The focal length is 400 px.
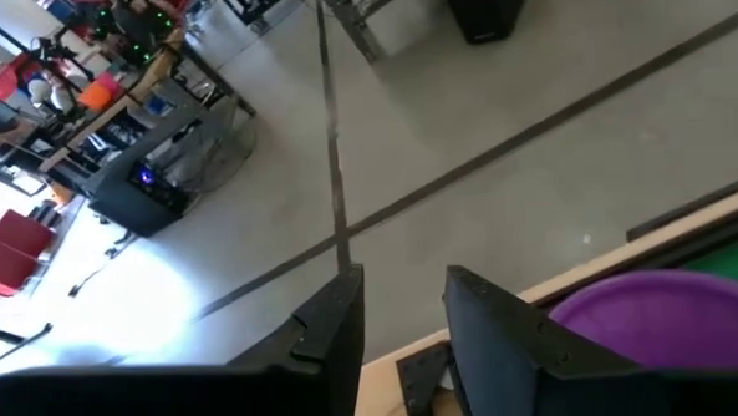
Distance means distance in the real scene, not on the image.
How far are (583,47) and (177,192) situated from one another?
115.67 inches

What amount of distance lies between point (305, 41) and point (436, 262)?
2977mm

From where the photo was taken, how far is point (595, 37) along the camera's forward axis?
178.4 centimetres

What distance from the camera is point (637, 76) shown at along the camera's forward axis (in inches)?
60.53

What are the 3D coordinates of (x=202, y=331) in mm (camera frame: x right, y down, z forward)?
(-910, 676, 2186)

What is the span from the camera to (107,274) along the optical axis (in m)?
3.37

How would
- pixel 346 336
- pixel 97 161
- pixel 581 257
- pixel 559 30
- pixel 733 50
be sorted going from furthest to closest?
1. pixel 97 161
2. pixel 559 30
3. pixel 733 50
4. pixel 581 257
5. pixel 346 336

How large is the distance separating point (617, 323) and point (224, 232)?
263.5 cm

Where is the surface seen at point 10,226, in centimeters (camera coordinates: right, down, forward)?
(-354.0, 17.9, 394.5)

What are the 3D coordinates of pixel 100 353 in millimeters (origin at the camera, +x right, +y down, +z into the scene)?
(-1824, 984, 2703)

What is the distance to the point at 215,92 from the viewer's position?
11.416ft

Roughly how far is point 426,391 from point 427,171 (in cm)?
155.5

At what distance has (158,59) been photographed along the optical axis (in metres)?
2.75

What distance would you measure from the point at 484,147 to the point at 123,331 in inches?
101.76

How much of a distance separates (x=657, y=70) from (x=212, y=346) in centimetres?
232.8

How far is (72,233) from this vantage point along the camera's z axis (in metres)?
4.29

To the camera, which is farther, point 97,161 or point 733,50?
point 97,161

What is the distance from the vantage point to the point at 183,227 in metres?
3.05

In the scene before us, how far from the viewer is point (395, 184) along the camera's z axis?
6.487 feet

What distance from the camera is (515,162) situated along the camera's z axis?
1.63m

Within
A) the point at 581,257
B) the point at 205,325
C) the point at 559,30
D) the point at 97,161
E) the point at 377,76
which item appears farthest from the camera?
the point at 97,161

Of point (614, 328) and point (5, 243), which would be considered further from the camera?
point (5, 243)

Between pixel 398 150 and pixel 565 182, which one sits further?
pixel 398 150
